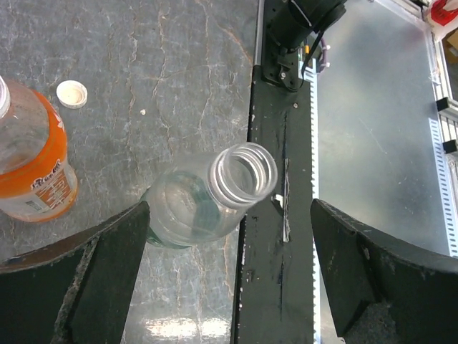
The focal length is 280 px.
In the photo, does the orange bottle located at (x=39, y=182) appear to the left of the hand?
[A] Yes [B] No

A

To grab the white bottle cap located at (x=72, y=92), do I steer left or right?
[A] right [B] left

B

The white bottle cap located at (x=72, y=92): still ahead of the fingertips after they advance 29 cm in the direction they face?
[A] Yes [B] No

B

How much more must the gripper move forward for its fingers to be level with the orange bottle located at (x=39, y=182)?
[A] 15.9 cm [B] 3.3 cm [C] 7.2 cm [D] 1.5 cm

D

